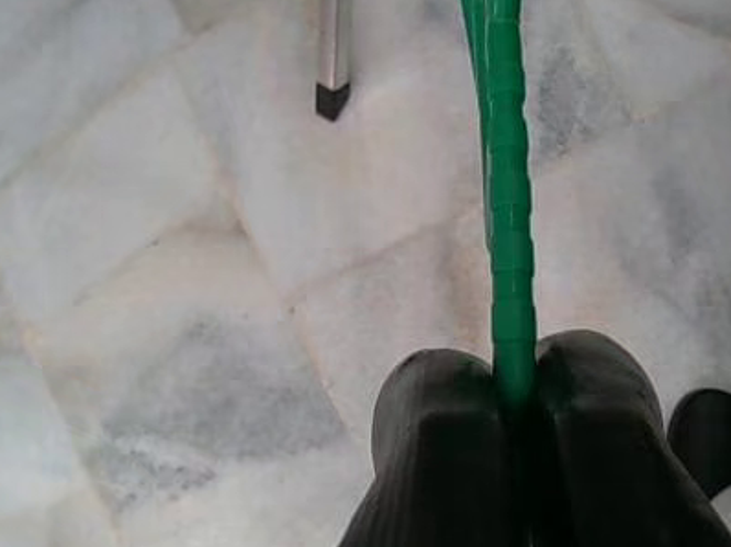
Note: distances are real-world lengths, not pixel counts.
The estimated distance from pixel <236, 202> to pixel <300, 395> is 7.5 inches.
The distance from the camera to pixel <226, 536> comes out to 27.1 inches.
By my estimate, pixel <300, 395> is 26.8 inches from the camera.
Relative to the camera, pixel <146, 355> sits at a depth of 28.7 inches.
